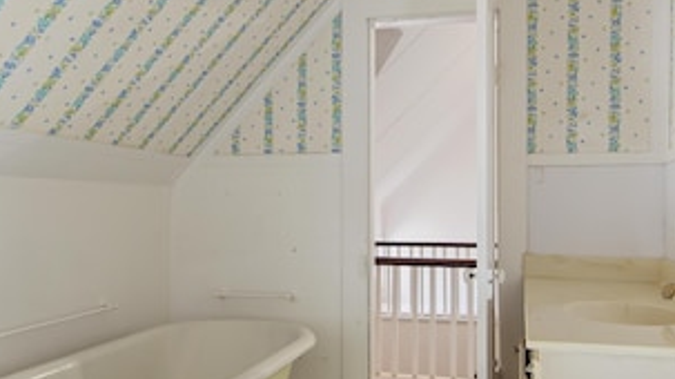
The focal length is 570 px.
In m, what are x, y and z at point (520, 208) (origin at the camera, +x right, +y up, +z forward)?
(0.88, -0.10, 2.69)

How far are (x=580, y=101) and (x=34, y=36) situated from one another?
2.21 metres

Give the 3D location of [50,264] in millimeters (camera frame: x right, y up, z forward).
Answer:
(-1171, -315, 2414)

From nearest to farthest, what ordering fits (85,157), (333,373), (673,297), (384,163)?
1. (673,297)
2. (85,157)
3. (333,373)
4. (384,163)

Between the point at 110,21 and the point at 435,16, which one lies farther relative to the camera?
the point at 435,16

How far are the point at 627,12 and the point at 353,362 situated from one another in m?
2.13

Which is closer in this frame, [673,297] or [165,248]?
[673,297]

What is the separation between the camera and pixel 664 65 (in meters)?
2.50

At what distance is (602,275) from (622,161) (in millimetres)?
531

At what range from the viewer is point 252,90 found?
10.2 feet

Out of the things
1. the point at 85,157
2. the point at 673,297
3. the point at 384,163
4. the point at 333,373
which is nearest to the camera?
the point at 673,297

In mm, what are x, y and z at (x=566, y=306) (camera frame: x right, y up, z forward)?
(784, -400, 1885)

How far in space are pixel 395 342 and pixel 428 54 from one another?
8.66ft

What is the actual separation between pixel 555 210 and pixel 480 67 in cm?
93

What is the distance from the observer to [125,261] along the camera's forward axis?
285cm

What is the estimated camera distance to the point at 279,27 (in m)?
2.83

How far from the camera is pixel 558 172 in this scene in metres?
2.67

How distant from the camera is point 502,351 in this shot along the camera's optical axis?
2.71m

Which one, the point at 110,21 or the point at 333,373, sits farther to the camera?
the point at 333,373

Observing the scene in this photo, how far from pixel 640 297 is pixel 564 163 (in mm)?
765

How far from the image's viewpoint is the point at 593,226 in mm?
2601

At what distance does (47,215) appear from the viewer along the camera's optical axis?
7.94 ft

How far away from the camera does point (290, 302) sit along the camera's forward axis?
3.04 meters
